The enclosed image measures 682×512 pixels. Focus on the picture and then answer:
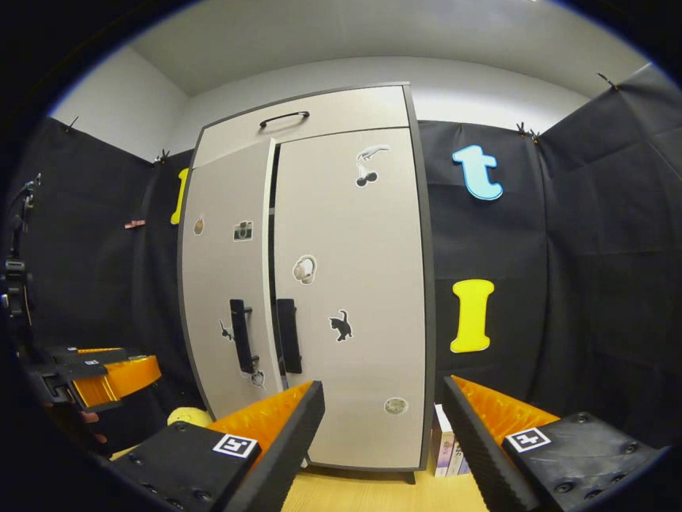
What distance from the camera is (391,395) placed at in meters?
0.377

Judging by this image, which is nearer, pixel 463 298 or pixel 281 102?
pixel 281 102

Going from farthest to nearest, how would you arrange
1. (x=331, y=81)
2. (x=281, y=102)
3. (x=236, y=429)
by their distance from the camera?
1. (x=331, y=81)
2. (x=281, y=102)
3. (x=236, y=429)

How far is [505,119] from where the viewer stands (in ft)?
3.168

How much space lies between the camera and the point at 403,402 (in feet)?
1.220

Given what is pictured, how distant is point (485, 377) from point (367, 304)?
87.0 cm

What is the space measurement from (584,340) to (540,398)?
0.404 metres

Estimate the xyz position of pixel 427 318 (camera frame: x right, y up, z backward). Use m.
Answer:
(0.137, -0.115, -0.381)

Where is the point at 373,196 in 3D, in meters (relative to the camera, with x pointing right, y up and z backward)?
(0.052, 0.114, -0.417)

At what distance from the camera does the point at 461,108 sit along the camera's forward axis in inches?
39.63

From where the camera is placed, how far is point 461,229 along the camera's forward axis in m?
0.915

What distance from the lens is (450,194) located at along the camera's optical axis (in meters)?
0.928

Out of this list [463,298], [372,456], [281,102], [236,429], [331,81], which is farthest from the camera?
[331,81]

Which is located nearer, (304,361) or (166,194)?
(304,361)

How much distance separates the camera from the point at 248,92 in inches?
49.11

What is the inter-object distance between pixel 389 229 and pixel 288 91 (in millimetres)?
1387

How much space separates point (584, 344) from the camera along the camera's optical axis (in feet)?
1.874

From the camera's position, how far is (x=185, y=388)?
861 millimetres

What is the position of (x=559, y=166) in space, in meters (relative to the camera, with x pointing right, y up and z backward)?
(0.956, 0.488, -0.761)

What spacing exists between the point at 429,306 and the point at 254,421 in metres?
0.347

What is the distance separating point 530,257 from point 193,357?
4.058ft

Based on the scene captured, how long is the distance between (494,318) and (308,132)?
97.9 cm
